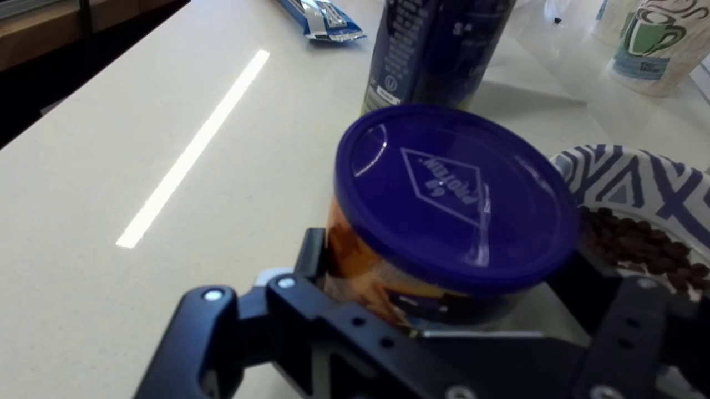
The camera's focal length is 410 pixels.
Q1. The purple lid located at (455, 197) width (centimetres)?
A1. 7.8 centimetres

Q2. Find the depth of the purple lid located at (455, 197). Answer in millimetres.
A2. 130 millimetres

